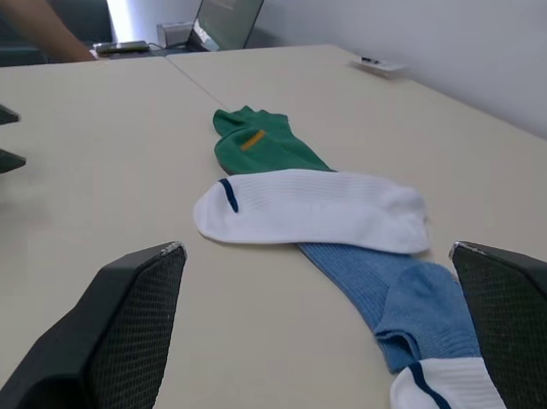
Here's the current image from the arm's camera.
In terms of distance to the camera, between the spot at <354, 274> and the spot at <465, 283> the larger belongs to the spot at <354, 274>.
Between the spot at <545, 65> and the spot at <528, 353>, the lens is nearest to the spot at <528, 353>.
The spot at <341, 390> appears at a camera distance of 23.2 cm.
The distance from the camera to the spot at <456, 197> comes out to 42.1 cm.
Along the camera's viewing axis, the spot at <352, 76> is 74.2 cm out.
